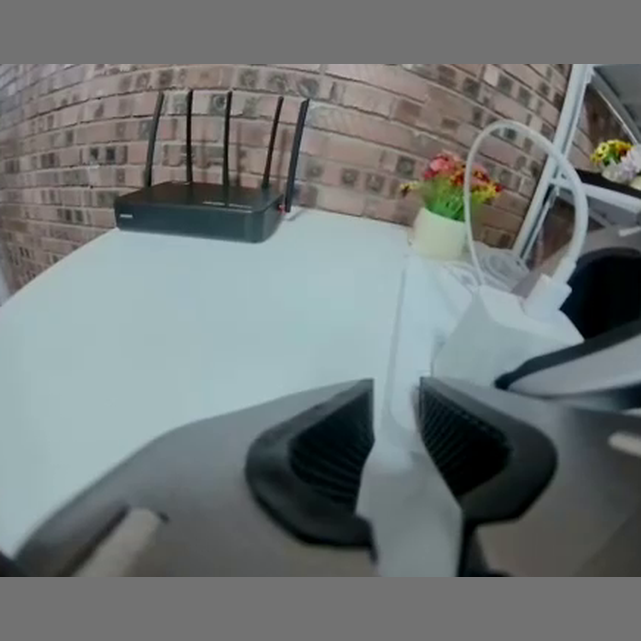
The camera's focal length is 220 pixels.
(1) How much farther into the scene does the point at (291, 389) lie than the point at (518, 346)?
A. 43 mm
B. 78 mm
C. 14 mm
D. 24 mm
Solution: B
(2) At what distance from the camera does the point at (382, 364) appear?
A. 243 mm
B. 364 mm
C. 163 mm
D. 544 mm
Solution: C
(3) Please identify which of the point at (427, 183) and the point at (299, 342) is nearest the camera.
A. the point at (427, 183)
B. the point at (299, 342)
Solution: B
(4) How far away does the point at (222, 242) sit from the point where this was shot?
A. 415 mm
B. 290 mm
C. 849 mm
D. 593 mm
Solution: B
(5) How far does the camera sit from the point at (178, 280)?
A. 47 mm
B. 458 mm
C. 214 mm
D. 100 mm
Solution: C
